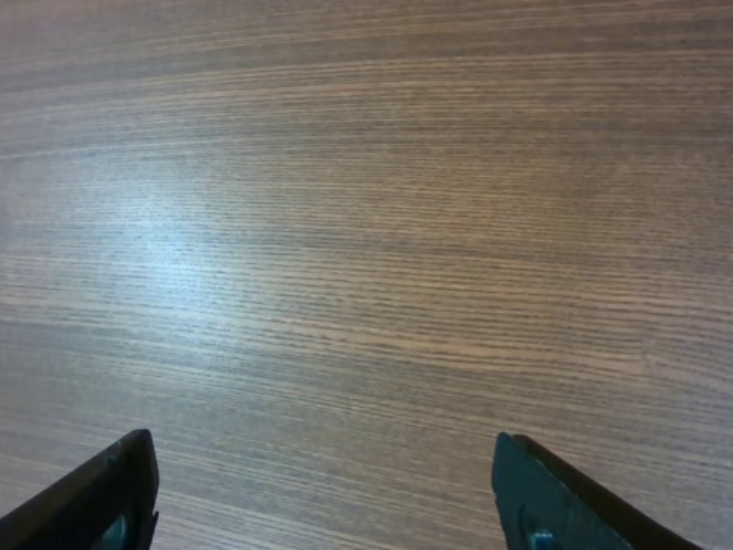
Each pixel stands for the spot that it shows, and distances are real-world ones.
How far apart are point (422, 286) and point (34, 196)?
0.815 ft

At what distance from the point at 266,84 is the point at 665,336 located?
0.754ft

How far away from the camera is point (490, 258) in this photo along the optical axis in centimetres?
23.2

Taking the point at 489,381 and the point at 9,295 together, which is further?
the point at 9,295

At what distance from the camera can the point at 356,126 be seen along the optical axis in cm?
25.6

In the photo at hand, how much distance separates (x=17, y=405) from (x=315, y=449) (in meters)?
0.186

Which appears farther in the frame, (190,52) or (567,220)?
(190,52)

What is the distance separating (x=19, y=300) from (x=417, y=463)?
25.3 centimetres

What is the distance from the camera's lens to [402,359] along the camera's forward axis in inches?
9.23

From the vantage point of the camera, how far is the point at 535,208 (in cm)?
23.1

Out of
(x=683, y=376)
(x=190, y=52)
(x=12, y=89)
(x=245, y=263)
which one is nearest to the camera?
(x=683, y=376)

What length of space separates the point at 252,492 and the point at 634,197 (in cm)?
22.4

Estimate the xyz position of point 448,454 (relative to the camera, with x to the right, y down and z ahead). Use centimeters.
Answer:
(3.6, 8.0, 22.4)

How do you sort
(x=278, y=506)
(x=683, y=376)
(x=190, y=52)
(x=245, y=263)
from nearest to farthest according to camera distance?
(x=683, y=376) → (x=278, y=506) → (x=245, y=263) → (x=190, y=52)

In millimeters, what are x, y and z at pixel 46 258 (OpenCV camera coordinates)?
(-195, -10, 288)

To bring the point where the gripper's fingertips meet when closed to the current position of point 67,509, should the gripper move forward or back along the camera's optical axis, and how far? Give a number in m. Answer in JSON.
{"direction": "back", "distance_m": 0.034}

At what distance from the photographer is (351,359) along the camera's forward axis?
9.42 inches

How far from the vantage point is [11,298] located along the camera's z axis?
0.951ft

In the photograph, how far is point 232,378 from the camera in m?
0.251

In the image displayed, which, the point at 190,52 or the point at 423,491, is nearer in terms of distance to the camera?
the point at 423,491

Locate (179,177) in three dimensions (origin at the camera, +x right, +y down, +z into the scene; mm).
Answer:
(-106, -55, 275)

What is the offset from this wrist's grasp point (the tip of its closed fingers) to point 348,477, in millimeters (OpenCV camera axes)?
(-2, 60, 137)

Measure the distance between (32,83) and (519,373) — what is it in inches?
13.58

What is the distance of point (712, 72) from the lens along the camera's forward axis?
0.223m

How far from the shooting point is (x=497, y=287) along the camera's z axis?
23.0 centimetres

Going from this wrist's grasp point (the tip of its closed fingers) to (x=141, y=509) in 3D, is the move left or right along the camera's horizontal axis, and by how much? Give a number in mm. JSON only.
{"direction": "left", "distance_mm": 33}

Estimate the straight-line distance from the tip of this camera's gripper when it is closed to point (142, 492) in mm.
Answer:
35
